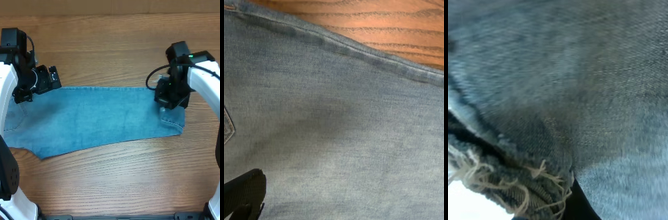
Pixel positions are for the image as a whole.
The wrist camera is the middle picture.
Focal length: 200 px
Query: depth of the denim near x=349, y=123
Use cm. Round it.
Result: Around 21 centimetres.
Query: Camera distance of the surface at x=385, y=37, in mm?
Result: Around 187 millimetres.
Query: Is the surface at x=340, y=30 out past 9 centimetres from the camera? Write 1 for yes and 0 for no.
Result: 1
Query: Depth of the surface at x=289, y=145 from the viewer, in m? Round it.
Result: Around 0.21 metres.
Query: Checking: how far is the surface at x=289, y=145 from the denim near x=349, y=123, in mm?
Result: Around 66 millimetres.
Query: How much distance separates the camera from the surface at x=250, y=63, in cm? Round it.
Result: Around 19 centimetres.
